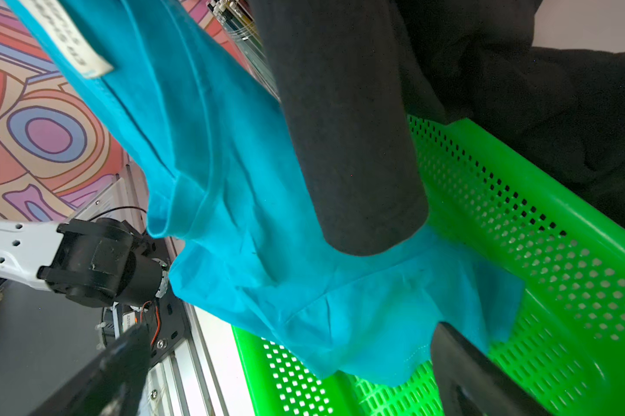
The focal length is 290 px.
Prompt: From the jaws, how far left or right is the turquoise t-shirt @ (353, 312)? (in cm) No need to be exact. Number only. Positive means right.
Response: 4

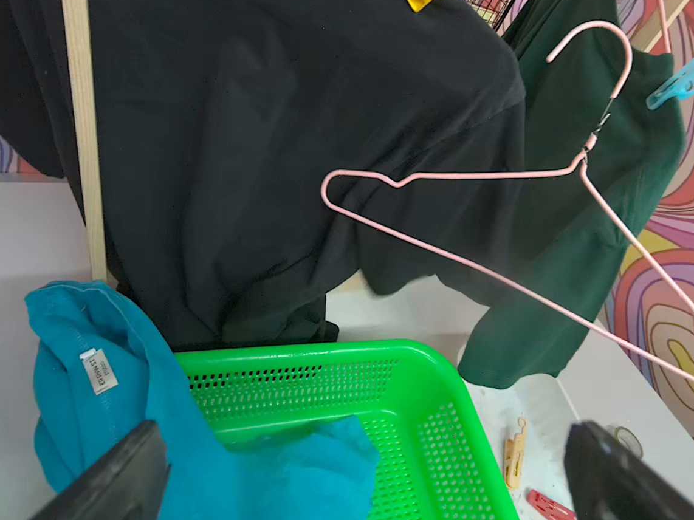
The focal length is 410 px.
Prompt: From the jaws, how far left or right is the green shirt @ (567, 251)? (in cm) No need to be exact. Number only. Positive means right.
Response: 19

